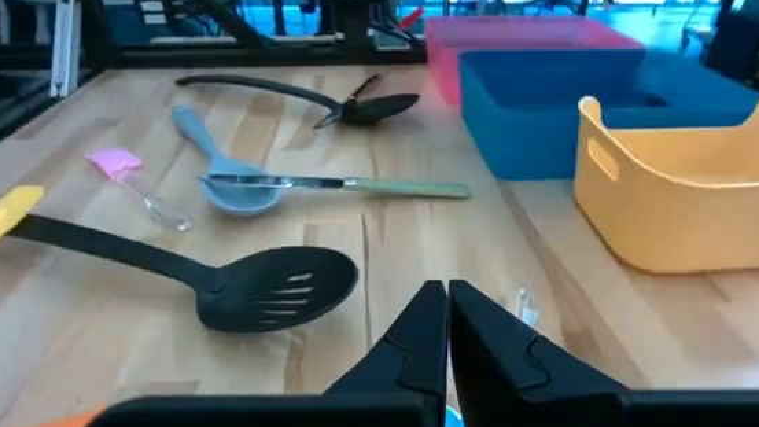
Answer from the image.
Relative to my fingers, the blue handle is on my left.
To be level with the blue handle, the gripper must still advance 0.38 metres.
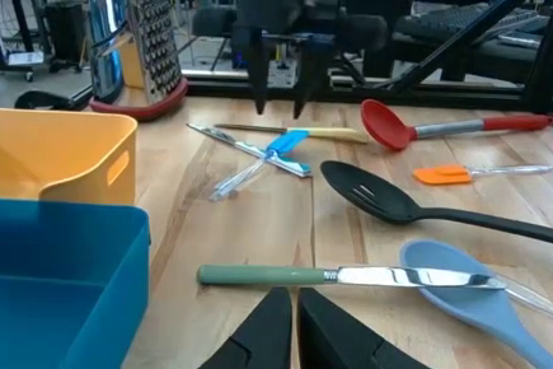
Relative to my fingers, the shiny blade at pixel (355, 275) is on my right.
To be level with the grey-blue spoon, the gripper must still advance 0.15 metres.
